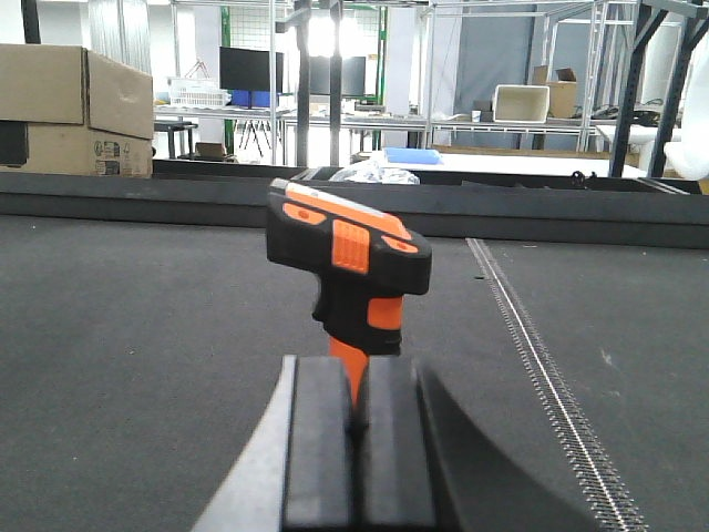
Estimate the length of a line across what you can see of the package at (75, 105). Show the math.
Actual size ≈ 21.6 cm
Endpoints: (73, 173), (77, 47)
Apparent size = √((77 − 73)² + (173 − 47)²) = 126 px
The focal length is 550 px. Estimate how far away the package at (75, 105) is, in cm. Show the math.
Distance = focal length × actual size / apparent size = 550 × 21.6 / 126 = 94.3 cm
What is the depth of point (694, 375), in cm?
50.3
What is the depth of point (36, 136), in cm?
97.7
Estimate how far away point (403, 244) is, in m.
0.313
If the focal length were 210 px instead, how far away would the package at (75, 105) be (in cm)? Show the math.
Distance = focal length × actual size / apparent size = 210 × 21.6 / 126 = 36.0 cm
